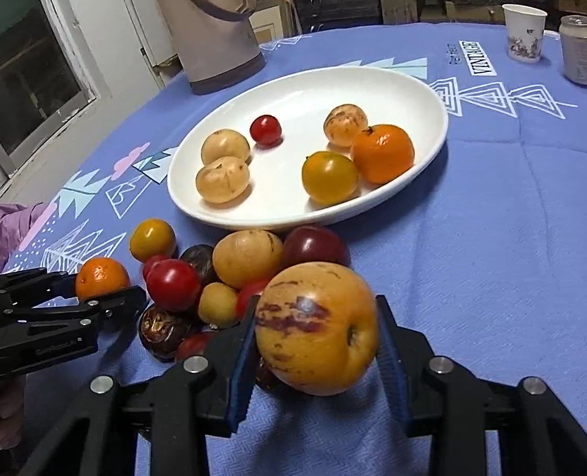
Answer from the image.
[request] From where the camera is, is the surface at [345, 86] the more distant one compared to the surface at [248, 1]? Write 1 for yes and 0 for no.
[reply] 0
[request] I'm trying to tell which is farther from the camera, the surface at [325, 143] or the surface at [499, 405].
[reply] I think the surface at [325, 143].
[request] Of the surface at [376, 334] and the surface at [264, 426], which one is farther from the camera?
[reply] My answer is the surface at [264, 426].
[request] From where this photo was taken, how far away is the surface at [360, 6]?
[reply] About 112.2 centimeters.
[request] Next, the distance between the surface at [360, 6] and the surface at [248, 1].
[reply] The distance is about 97.4 centimeters.
